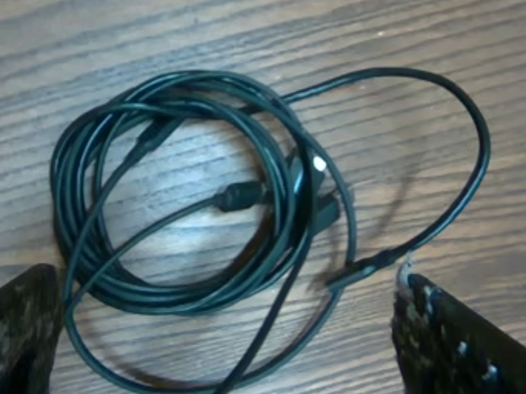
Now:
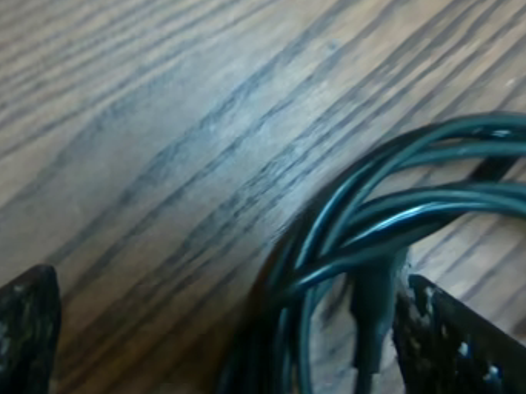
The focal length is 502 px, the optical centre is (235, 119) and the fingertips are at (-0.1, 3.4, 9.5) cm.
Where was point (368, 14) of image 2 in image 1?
[222, 13]
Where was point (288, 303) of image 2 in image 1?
[113, 112]
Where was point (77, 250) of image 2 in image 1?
[24, 57]
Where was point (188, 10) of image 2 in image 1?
out of view
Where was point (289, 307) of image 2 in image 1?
[113, 114]
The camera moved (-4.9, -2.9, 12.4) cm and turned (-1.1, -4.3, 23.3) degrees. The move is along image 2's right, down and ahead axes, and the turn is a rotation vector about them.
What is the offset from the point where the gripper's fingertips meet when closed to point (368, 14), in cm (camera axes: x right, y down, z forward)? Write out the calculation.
Same point in image 1: (222, 13)
Lens distortion: small
Without the rotation = (222, 13) rotated by (1.1, 4.3, -23.3) degrees = (216, 10)
Parallax in x = 216 - 368 = -152 px
Pixels from centre = 216 - 235 = -19 px
Depth = (focal length × move right - pixels from centre × move ahead) / parallax = (502 × (-4.9) - (-19) × 12.4) / (-152) = (-2459.8 - (-235.6)) / (-152) = -2224.2 / (-152) = 14.6 cm
Right of the camera = (x - centre x) × depth / focal length = (368 - 235) × 14.6 / 502 = 3.9 cm
Down from the camera = (y - centre y) × depth / focal length = (14 - 119) × 14.6 / 502 = -3.1 cm
Offset = (right, down, depth) - fingertips = (3.9, -3.1, 14.6) - (-0.1, 3.4, 9.5) = (4.0, -6.5, 5.1) cm
Would the fingertips close on that exact spot? no
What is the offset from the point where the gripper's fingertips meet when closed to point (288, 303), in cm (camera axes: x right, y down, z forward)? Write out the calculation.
Same point in image 1: (113, 112)
Lens distortion: small
Without the rotation = (113, 112) rotated by (1.1, 4.3, -23.3) degrees = (156, 143)
Parallax in y = 143 - 303 = -160 px
Pixels from centre = 143 - 119 = 24 px
Depth = (focal length × move down - pixels from centre × move ahead) / parallax = (502 × (-2.9) - 24 × 12.4) / (-160) = (-1455.8 - 297.6) / (-160) = -1753.4 / (-160) = 11.0 cm
Right of the camera = (x - centre x) × depth / focal length = (288 - 235) × 11.0 / 502 = 1.2 cm
Down from the camera = (y - centre y) × depth / focal length = (303 - 119) × 11.0 / 502 = 4.0 cm
Offset = (right, down, depth) - fingertips = (1.2, 4.0, 11.0) - (-0.1, 3.4, 9.5) = (1.3, 0.6, 1.5) cm
Would the fingertips close on that exact spot? maybe
